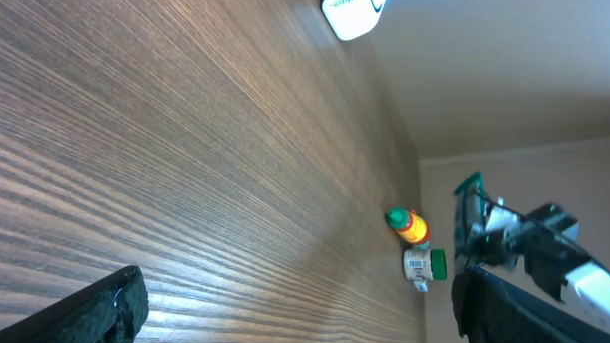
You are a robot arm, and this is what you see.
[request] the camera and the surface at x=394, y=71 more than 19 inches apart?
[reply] yes
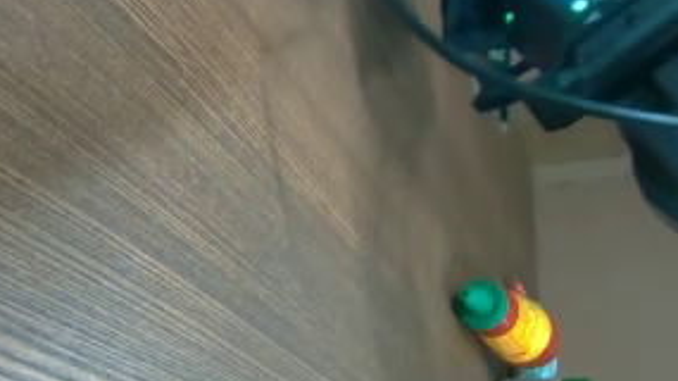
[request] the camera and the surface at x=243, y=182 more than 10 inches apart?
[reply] yes
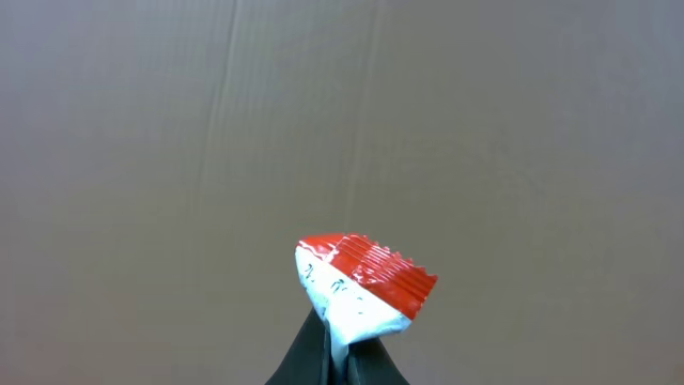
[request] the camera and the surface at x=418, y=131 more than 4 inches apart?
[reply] yes
